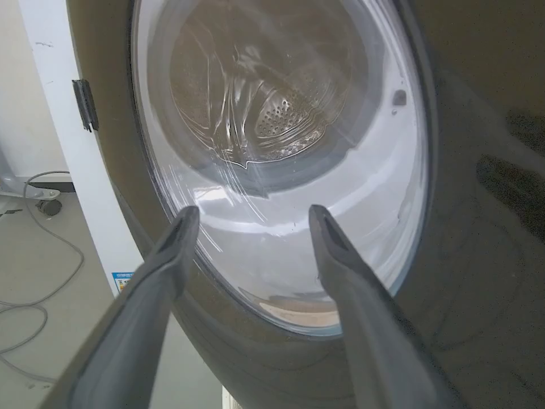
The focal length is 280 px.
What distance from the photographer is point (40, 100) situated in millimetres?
799

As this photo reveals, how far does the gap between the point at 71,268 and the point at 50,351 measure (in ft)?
0.773

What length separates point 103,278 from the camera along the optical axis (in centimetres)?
69.5

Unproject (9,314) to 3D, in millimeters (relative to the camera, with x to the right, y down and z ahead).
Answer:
(-603, 253, 590)

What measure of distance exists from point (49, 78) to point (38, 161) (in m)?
0.797

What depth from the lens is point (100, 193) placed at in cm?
42.7

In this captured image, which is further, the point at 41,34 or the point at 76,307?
the point at 76,307

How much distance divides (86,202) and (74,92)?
0.180 metres

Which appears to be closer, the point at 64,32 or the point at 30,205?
the point at 64,32

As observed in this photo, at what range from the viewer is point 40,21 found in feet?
0.961

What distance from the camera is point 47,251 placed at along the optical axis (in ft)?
2.475

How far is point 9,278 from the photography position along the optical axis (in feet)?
2.194

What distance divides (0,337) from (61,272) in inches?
7.45

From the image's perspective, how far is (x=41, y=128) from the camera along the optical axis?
33.44 inches

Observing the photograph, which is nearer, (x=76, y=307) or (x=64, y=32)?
(x=64, y=32)

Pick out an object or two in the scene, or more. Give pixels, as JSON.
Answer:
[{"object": "door", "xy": [494, 199]}]

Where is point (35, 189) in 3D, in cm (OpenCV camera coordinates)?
(-82.5, -5.1, 90.7)

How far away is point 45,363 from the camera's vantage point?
1.690 feet
